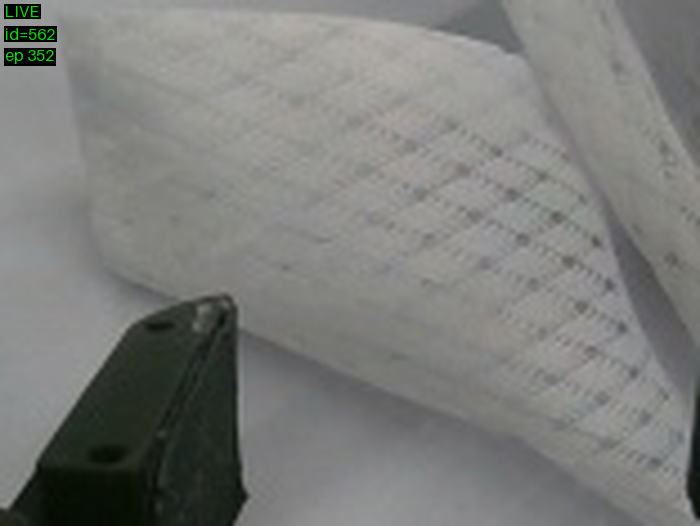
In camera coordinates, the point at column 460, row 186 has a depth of 0.14 m.
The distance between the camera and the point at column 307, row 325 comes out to 0.14 m.
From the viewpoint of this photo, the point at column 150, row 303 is 0.14 m away.
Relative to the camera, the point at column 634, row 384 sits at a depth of 0.13 m.
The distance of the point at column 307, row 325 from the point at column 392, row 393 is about 0.02 m.
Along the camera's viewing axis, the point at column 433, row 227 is 0.14 m out.
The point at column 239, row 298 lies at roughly 0.14 m from the camera.
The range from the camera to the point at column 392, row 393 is 0.15 m.
